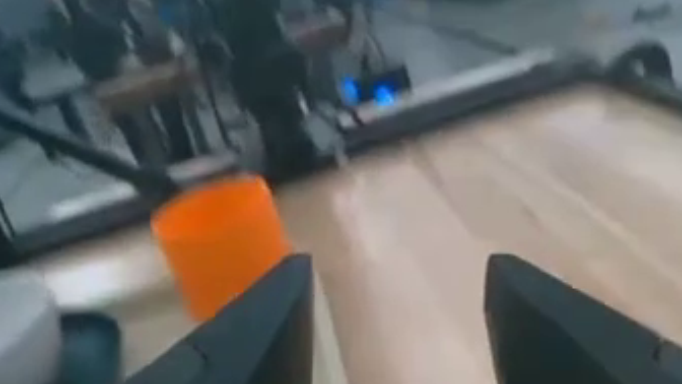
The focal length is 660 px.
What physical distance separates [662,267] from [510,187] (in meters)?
0.183

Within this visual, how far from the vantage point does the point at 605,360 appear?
0.072 m

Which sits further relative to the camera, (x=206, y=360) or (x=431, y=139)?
(x=431, y=139)

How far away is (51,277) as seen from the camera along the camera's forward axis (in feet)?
2.264

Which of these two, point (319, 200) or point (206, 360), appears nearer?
point (206, 360)

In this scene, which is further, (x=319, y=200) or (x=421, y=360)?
(x=319, y=200)

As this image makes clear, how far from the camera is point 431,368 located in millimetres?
385

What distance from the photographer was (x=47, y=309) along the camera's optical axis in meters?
0.420

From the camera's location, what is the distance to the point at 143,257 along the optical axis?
67.6 centimetres

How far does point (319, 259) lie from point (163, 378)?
491 millimetres

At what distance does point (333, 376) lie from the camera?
14.64 inches

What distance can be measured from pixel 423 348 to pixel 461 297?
57 mm

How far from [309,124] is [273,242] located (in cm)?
31.6

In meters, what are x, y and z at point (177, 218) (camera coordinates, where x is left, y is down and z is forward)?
(0.119, 0.019, 0.483)

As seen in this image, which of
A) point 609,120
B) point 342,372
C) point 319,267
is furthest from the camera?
point 609,120

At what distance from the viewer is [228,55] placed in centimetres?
67.8

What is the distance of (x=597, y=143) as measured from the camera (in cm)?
62.0

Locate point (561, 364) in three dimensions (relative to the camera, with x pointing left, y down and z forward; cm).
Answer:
(-2.7, 2.1, 8.2)

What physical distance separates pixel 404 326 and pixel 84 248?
0.461 meters

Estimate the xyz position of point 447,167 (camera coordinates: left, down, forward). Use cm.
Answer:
(-10.8, -2.5, 67.1)

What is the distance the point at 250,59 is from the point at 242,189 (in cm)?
23.6

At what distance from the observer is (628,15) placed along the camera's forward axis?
3666 mm

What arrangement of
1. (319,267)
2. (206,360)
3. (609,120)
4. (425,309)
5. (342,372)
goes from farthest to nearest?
1. (609,120)
2. (319,267)
3. (425,309)
4. (342,372)
5. (206,360)
